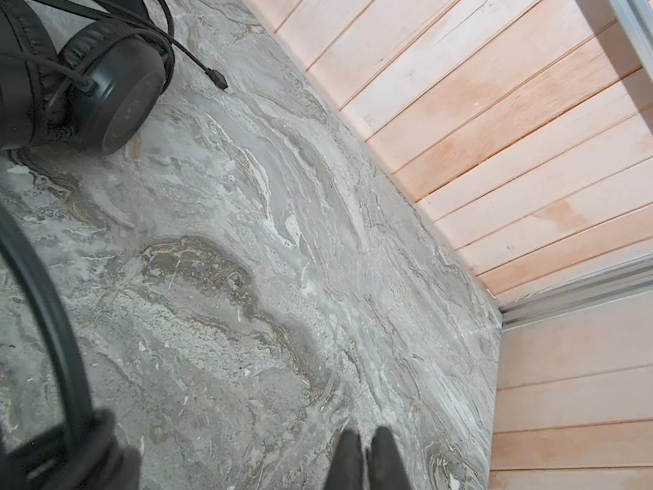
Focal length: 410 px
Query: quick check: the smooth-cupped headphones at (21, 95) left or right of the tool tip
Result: left
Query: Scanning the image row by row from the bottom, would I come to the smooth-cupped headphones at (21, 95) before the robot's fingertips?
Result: no
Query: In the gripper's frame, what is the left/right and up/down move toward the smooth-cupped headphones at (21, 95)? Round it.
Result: left by 0.21 metres; up by 0.03 metres
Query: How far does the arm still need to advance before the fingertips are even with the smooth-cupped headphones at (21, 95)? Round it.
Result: 0.21 metres
